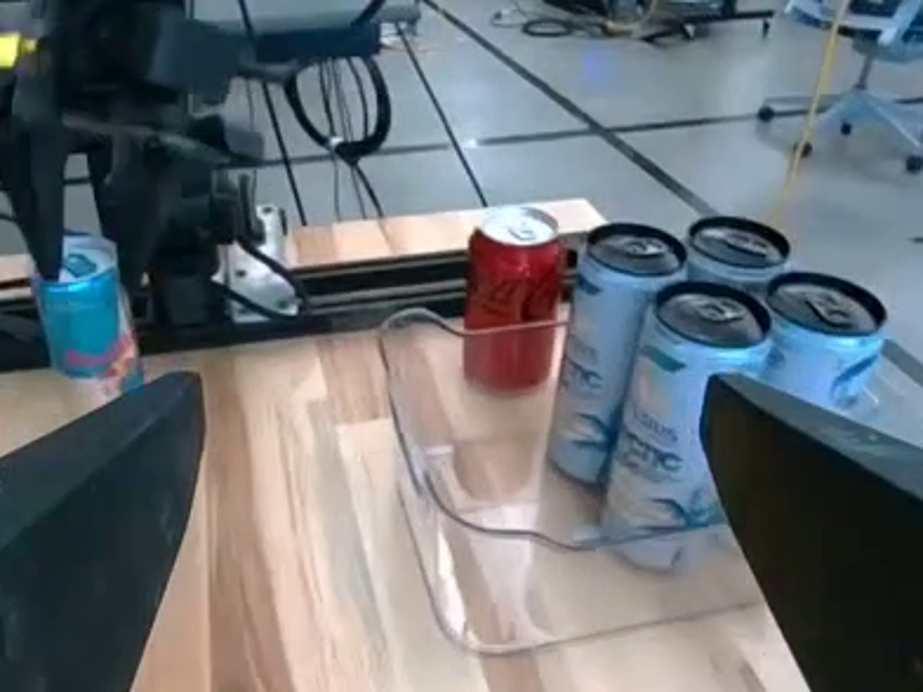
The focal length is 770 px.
Depth of the silver-blue can at (827, 309) from the viewer?
Approx. 36.3 cm

side-to-side offset of the silver-blue can at (827, 309) from fingertips
Right 20.2 cm

